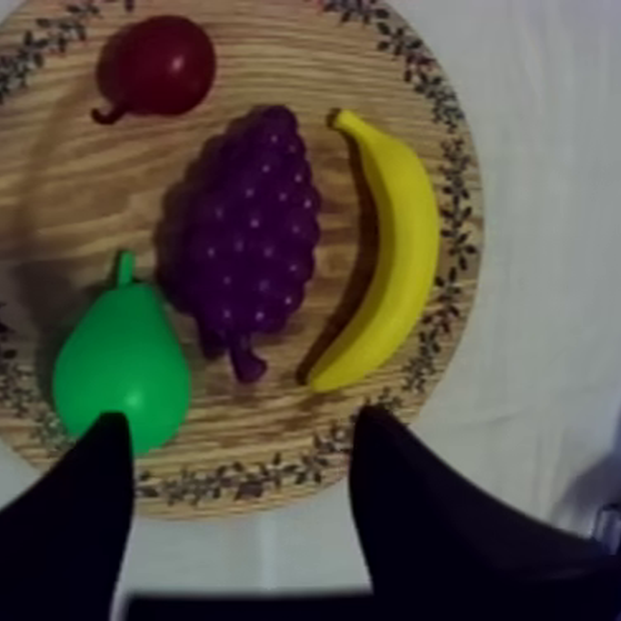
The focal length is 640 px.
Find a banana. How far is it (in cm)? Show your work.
Position in the image: (379, 329)
Endpoints: (367, 373), (390, 135)
Apparent size = √((390 − 367)² + (373 − 135)²) = 239 px
Actual size ≈ 13.7 cm
Distance = focal length × actual size ÷ apparent size = 640 × 13.7 ÷ 239 = 36.7 cm
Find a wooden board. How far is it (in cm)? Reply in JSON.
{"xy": [52, 185], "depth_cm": 31.3}
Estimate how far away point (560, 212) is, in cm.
43.2
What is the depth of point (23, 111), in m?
0.296
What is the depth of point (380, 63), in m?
0.354
